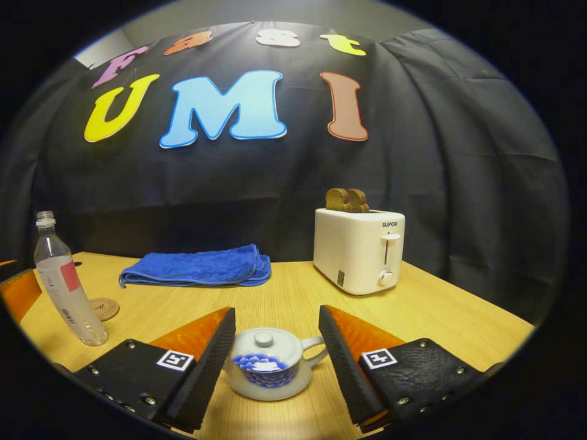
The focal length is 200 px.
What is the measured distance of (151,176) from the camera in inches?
16.32

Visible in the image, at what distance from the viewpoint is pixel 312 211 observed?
20.44 inches

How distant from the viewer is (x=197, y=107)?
41.3cm

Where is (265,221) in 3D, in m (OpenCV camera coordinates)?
(-0.073, 0.004, 0.499)

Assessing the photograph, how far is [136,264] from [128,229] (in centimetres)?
16.3

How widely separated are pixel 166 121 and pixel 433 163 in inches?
33.27

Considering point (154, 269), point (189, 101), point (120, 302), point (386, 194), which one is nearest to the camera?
point (120, 302)

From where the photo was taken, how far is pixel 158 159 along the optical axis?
41.0cm

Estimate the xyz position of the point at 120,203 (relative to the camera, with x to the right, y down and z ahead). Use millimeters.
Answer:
(-503, -62, 401)

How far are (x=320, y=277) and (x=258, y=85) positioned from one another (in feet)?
2.038

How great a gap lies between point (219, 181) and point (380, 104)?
628mm

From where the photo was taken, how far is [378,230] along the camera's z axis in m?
0.297

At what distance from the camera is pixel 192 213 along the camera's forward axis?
45.9 centimetres

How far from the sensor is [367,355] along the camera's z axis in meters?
0.066

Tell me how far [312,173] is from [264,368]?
0.492 m

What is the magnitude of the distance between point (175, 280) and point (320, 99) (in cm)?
66.9

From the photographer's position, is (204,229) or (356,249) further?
(204,229)

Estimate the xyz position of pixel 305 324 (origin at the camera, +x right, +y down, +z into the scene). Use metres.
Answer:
(0.020, 0.169, 0.242)

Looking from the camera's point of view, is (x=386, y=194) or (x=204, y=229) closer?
(x=204, y=229)

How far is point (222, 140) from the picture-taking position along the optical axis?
1.454 ft

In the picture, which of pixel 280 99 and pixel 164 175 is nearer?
pixel 164 175

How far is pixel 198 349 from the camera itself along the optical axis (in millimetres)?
72

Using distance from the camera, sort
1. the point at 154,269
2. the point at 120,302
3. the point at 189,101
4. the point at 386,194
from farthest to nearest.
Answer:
1. the point at 386,194
2. the point at 189,101
3. the point at 154,269
4. the point at 120,302
